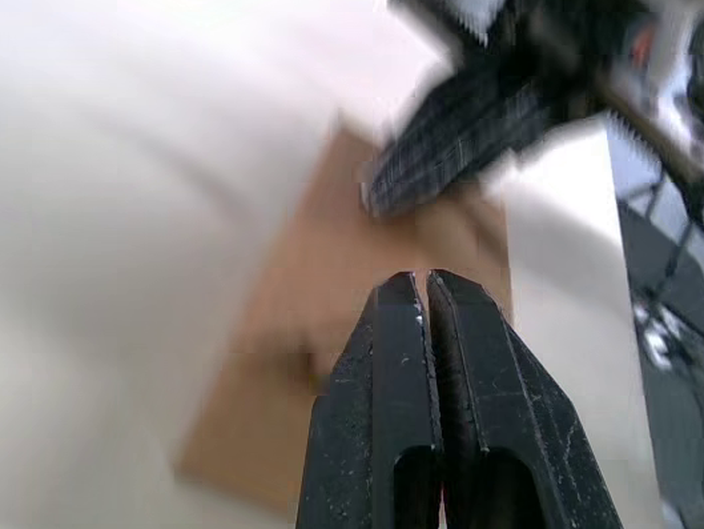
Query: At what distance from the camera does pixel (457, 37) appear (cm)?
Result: 16.8 cm
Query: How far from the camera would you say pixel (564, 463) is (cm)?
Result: 5.7 cm
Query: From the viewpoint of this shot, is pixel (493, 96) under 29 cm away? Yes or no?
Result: yes
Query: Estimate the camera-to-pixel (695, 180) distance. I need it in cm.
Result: 14.5 cm
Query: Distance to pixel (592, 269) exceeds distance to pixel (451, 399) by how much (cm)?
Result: 26.9 cm
